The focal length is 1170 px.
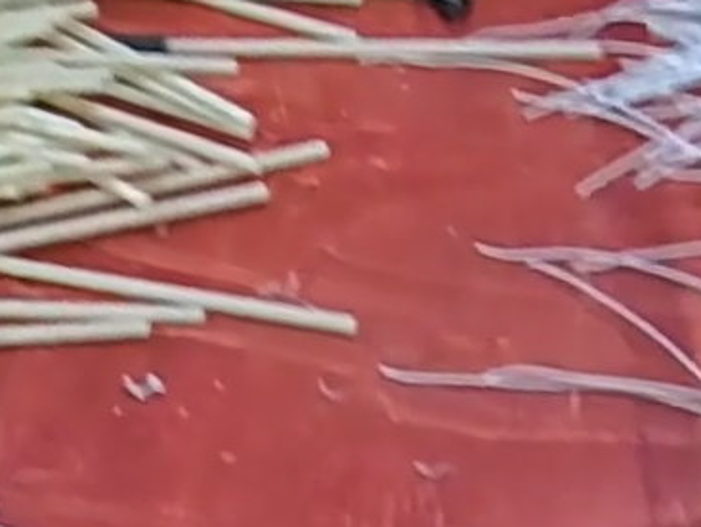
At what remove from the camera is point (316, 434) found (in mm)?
385

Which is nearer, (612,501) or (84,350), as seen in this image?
(612,501)

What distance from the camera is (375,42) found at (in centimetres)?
49.0

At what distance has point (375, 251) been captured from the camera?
0.429 metres

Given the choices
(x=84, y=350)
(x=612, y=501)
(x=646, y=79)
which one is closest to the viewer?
(x=612, y=501)

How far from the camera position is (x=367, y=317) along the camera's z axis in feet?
1.349

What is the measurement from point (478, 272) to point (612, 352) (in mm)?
55

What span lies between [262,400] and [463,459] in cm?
6.9

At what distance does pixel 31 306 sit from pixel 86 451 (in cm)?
6.4

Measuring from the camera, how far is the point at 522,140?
45.6 cm

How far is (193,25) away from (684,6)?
20.2cm

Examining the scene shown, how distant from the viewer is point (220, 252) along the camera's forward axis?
431mm

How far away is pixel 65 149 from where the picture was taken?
0.430 metres

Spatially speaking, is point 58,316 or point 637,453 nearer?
point 637,453

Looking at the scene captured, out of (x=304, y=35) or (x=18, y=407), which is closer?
(x=18, y=407)

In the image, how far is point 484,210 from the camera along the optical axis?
43.8cm

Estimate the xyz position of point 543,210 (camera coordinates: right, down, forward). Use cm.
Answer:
(7.1, -1.9, 43.6)

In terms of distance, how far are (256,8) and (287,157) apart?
0.279ft

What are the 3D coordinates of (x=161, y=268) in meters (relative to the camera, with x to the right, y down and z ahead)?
(-0.069, 0.002, 0.428)

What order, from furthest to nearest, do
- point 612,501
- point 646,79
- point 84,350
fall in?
point 646,79
point 84,350
point 612,501

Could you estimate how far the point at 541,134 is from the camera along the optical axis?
1.503 ft

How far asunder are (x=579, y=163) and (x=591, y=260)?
46mm

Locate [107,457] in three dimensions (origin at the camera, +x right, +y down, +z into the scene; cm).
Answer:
(-7.9, 6.4, 38.4)
